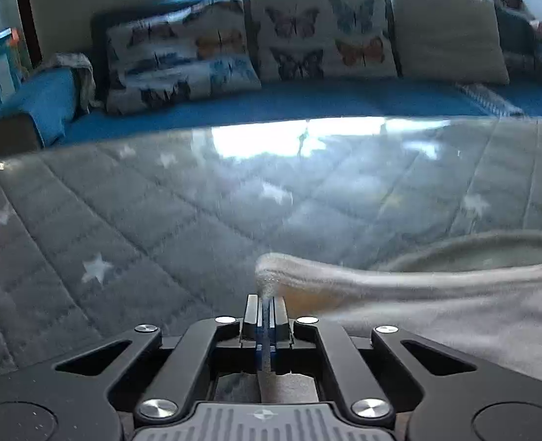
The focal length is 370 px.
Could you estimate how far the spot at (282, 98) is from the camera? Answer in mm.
1287 mm

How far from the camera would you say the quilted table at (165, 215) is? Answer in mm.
262 mm

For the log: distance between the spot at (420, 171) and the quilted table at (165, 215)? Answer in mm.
213 mm

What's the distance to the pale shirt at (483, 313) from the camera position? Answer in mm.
183 mm

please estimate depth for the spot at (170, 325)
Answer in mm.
189 mm

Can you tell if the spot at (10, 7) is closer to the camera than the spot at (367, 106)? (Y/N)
N

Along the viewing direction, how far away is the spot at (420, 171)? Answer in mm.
296 mm

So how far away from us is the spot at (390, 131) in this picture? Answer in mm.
351 mm

